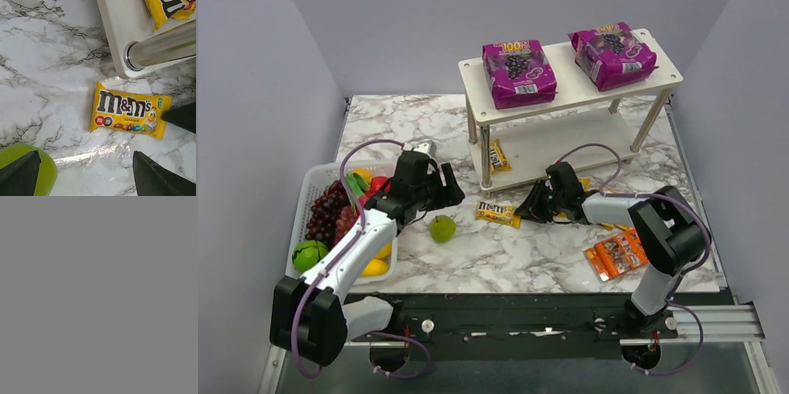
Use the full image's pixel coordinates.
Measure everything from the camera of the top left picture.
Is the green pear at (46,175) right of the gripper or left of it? left
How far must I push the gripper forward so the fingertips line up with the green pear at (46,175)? 1.8 cm
